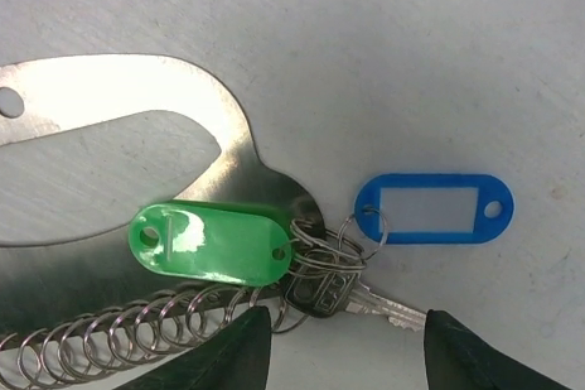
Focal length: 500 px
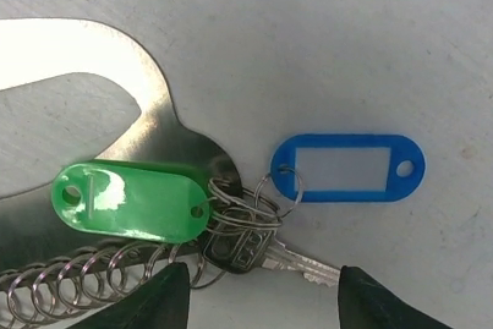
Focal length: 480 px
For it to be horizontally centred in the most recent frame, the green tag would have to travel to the right.
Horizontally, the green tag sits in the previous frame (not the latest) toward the left.
